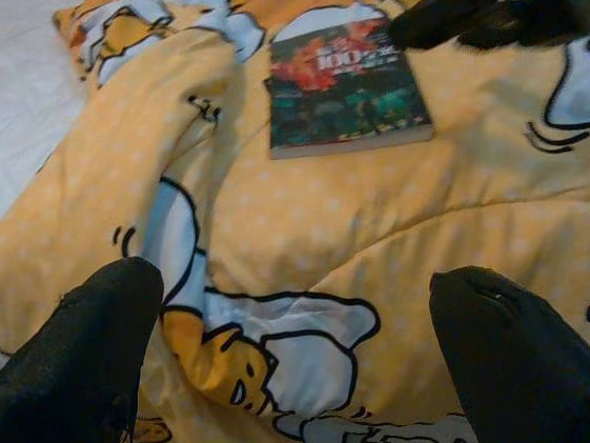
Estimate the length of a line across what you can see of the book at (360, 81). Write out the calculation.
Real size ≈ 13.7 cm
Opposite edges: (270, 94), (411, 74)
Size in pixels = √((411 - 270)² + (94 - 74)²) = 142 px
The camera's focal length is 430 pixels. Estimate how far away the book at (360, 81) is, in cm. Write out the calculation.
Depth = focal length · real size / size in pixels = 430 · 13.7 / 142 = 41.5 cm
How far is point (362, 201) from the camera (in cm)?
34.0
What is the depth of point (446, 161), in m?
0.341
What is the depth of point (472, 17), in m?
0.272
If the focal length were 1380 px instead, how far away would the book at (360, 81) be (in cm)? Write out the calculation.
Depth = focal length · real size / size in pixels = 1380 · 13.7 / 142 = 133.1 cm
